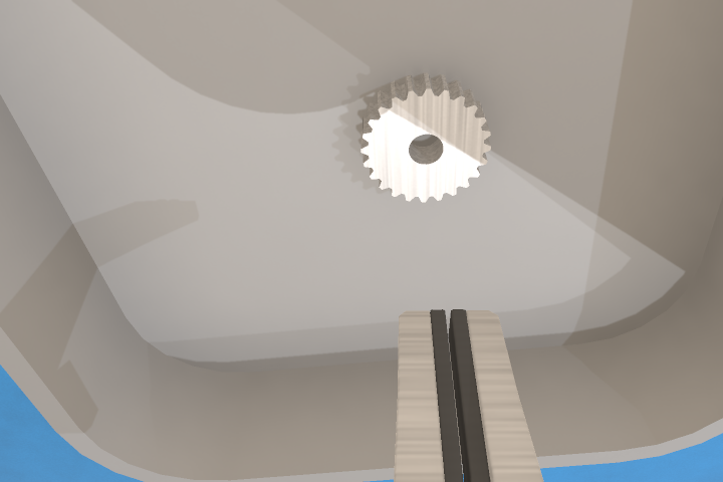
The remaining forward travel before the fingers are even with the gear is 6.8cm.
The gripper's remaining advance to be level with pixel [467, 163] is 6.8cm.
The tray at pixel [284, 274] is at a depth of 19.5cm.
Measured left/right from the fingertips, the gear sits 0.3cm left.
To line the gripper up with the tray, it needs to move 4.4cm left.
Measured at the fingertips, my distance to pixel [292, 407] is 13.1cm.
